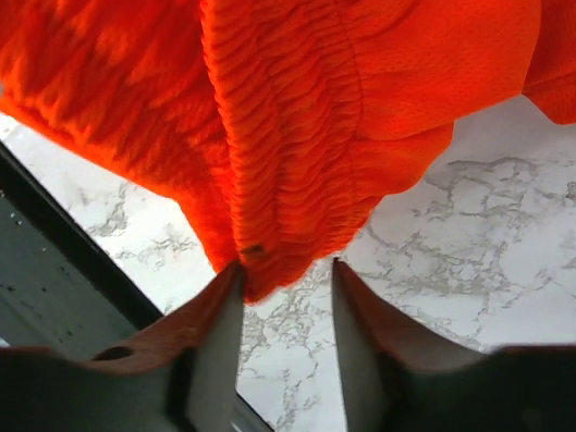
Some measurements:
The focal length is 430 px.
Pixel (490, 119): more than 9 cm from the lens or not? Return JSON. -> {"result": true}
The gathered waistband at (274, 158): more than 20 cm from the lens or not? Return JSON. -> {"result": false}
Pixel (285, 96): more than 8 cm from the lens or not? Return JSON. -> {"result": true}
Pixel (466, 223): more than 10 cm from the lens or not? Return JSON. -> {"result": true}
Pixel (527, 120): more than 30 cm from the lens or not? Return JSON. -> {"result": false}
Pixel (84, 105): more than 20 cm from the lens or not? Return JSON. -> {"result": false}
